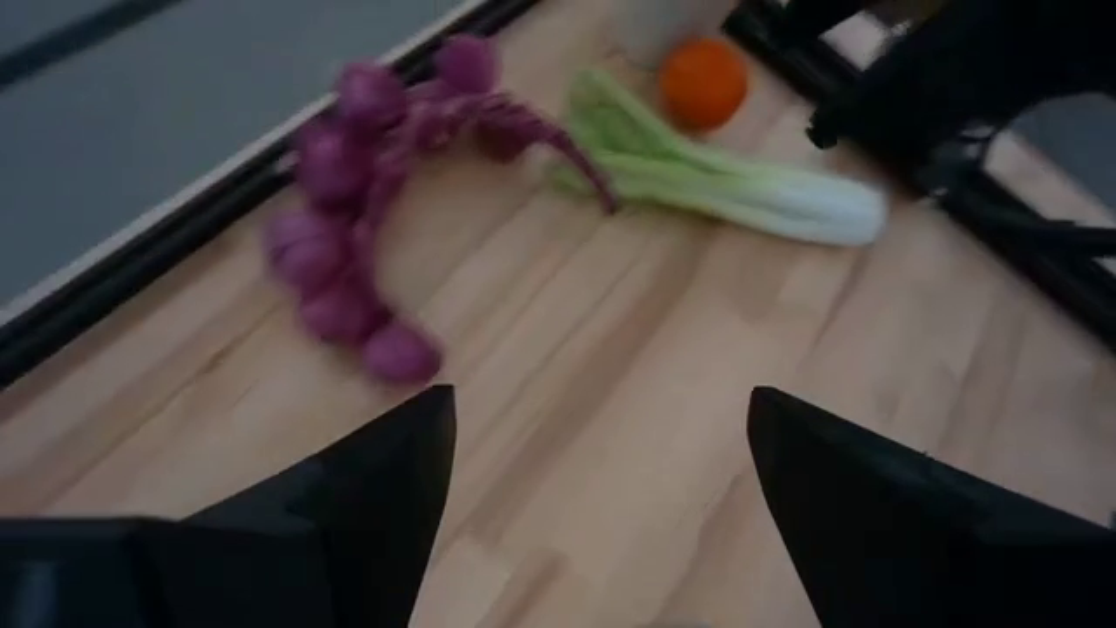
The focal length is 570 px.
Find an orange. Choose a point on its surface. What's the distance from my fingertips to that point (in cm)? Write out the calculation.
Where the fingertips would meet: at (614, 418), depth ≈ 11.0 cm
Orange: at (703, 72), depth ≈ 48.6 cm
Forward = object depth - fingertip depth = 48.6 - 11.0 = 37.6 cm
Right of the fingertips ≈ 11.2 cm
Down from the fingertips ≈ -23.3 cm
Total distance = √(forward² + right² + down²) = √(37.6² + 11.2² + (-23.3)²) = 45.6 cm
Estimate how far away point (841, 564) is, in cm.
7.9
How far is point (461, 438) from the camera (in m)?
0.374
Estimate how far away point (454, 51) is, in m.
0.404
